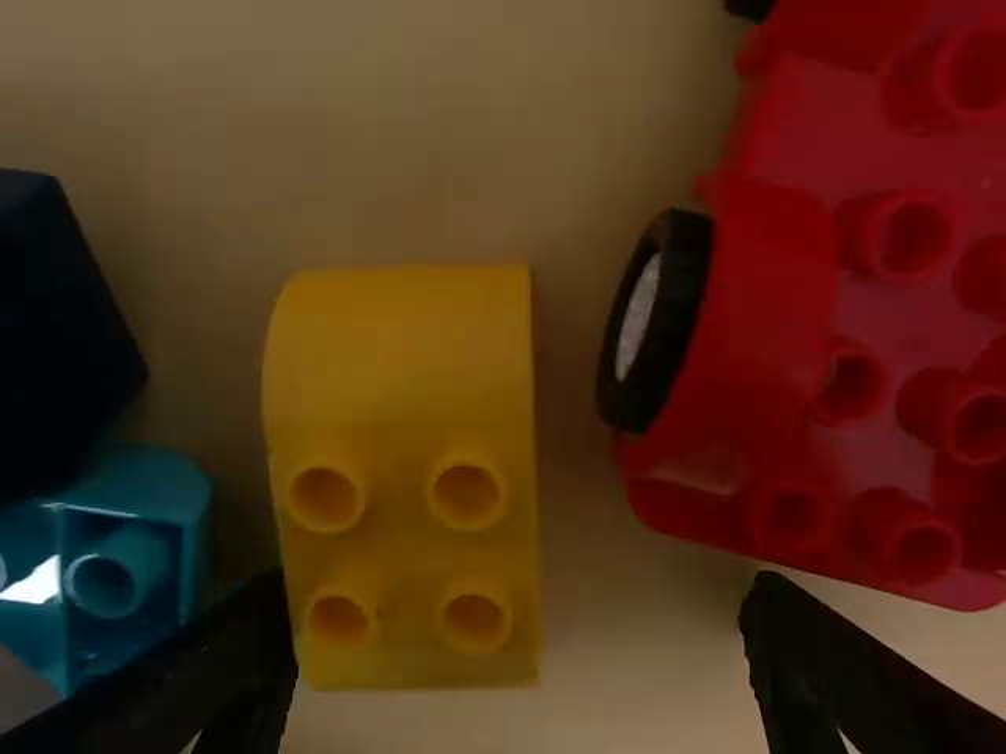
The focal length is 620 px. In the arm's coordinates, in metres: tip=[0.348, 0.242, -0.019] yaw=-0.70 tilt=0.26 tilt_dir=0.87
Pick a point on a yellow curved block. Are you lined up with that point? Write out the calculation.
Yellow curved block: at (412, 473)
Spot straight below the gripper: (519, 605)
Offset right in the image: about -0.013 m
Offset up in the image: about 0.027 m
Image right, in the arm's axes = (cos(yaw), sin(yaw)) = (cos(-0.70), sin(-0.70)) = (0.765, -0.644)
Image up, in the arm's axes = (-sin(yaw), cos(yaw)) = (0.644, 0.765)
Move = offset right * image right + offset up * image up = -0.013 * (0.765, -0.644) + 0.027 * (0.644, 0.765) = (0.007, 0.029) m
New position = tip + move = (0.348, 0.242) + (0.007, 0.029) = (0.355, 0.271) m
Distance to move = sqrt(0.007^2 + 0.029^2) = 0.030 m
Lined up (within 0.02 m)? 0.030 >= 0.02, so no
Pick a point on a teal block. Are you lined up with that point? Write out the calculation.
Teal block: at (117, 560)
Spot straight below the gripper: (519, 605)
Offset right in the image: about -0.051 m
Offset up in the image: about 0.015 m
Image right, in the arm's axes = (cos(yaw), sin(yaw)) = (cos(-0.70), sin(-0.70)) = (0.765, -0.644)
Image up, in the arm's axes = (-sin(yaw), cos(yaw)) = (0.644, 0.765)
Move = offset right * image right + offset up * image up = -0.051 * (0.765, -0.644) + 0.015 * (0.644, 0.765) = (-0.029, 0.044) m
New position = tip + move = (0.348, 0.242) + (-0.029, 0.044) = (0.319, 0.286) m
Distance to move = sqrt((-0.029)^2 + 0.044^2) = 0.053 m
Lined up (within 0.02 m)? 0.053 >= 0.02, so no
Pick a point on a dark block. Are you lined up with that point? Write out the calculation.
Dark block: at (54, 336)
Spot straight below the gripper: (519, 605)
Offset right in the image: about -0.055 m
Offset up in the image: about 0.043 m
Image right, in the arm's axes = (cos(yaw), sin(yaw)) = (cos(-0.70), sin(-0.70)) = (0.765, -0.644)
Image up, in the arm's axes = (-sin(yaw), cos(yaw)) = (0.644, 0.765)
Move = offset right * image right + offset up * image up = -0.055 * (0.765, -0.644) + 0.043 * (0.644, 0.765) = (-0.014, 0.068) m
New position = tip + move = (0.348, 0.242) + (-0.014, 0.068) = (0.334, 0.310) m
Distance to move = sqrt((-0.014)^2 + 0.068^2) = 0.069 m
Lined up (within 0.02 m)? 0.069 >= 0.02, so no
